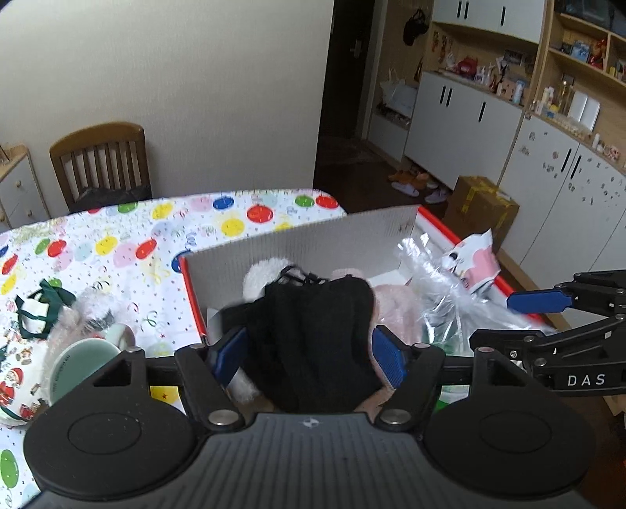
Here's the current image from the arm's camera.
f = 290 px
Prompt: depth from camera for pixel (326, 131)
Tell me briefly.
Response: The distance from the camera to pixel (326, 131) is 288.0 cm.

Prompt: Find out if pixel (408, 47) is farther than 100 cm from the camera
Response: yep

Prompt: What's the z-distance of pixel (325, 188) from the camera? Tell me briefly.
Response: Looking through the camera, pixel (325, 188) is about 213.5 cm away.

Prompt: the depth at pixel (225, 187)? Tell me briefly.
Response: Along the camera's viewing axis, pixel (225, 187) is 125.5 cm out.

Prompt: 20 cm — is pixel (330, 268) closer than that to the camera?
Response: nope

